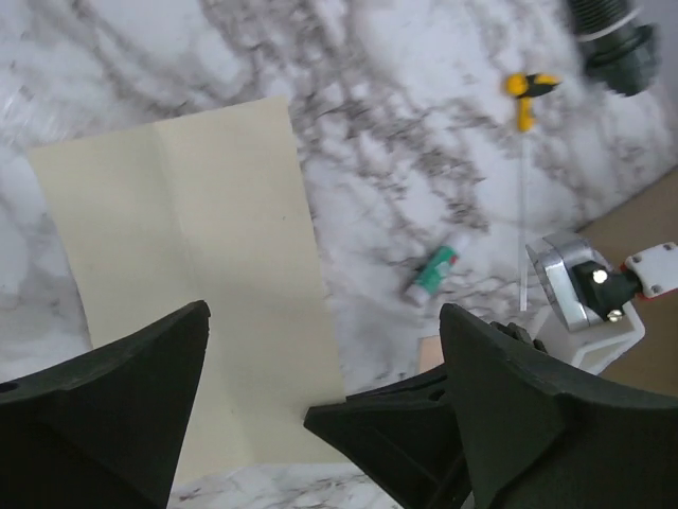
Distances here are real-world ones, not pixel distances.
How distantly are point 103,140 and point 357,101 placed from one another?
0.181m

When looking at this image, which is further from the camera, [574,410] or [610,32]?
[610,32]

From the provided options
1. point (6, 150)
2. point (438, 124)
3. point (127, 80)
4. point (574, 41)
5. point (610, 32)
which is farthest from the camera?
point (574, 41)

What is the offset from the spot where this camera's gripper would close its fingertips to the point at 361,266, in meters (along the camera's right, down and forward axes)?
(0.023, -0.013, 0.198)

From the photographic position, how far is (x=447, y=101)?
0.374m

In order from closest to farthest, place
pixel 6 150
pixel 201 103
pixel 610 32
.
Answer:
pixel 6 150, pixel 201 103, pixel 610 32

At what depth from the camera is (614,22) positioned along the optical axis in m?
0.425

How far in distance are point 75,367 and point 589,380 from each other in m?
0.105

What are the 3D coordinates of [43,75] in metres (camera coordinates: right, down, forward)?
(-0.158, -0.097, 0.217)

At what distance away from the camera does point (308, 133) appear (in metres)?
0.304

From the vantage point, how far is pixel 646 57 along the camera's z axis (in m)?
0.435

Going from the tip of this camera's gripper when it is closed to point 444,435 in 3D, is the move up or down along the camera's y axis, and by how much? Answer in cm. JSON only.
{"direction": "down", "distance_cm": 7.0}

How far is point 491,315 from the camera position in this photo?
0.452 metres

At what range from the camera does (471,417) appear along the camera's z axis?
113 mm

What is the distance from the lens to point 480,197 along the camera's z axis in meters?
0.415

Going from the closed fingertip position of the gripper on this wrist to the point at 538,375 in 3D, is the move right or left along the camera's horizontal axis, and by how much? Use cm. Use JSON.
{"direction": "right", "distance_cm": 4.6}

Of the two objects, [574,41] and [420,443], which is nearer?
[420,443]

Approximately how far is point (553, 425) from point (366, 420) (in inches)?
6.56

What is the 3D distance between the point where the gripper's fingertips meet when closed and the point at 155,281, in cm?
14.8

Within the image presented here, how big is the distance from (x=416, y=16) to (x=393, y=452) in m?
0.330

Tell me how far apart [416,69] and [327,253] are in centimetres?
17.5

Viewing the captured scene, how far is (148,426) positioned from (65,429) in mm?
32

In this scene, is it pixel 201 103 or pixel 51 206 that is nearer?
pixel 51 206

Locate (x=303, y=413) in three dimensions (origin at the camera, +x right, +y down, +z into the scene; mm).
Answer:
(-24, 92, 250)

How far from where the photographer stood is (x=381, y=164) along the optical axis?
0.344 m

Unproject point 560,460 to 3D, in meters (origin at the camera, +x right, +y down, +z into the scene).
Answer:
(0.036, 0.033, 0.068)

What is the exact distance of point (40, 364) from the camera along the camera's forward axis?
23.5 cm
